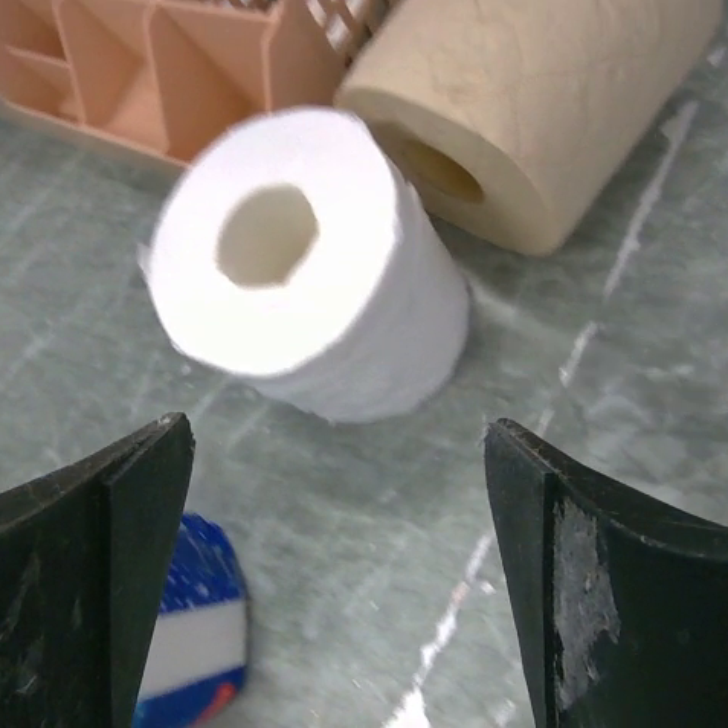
1. Horizontally in the image, which side of the white roll at <301, 273> is the gripper on?
right
2. The tan roll at <508, 103> is where the white roll at <301, 273> has to end up. Which way does it move, left or right?
right
3. Image-space vertical direction needed to move the white roll at <301, 273> onto the tan roll at <508, 103>: up or down?
up
